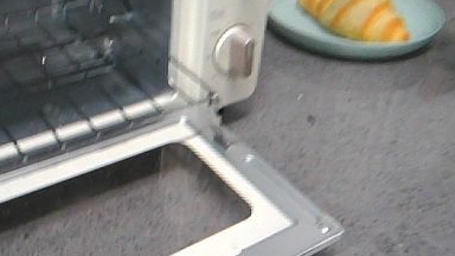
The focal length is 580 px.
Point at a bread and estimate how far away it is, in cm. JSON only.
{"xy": [360, 12], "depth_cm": 62.4}
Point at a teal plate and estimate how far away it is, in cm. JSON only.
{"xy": [298, 26], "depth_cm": 64.6}
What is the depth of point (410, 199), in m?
0.427
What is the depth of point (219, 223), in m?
0.379
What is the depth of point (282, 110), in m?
0.520
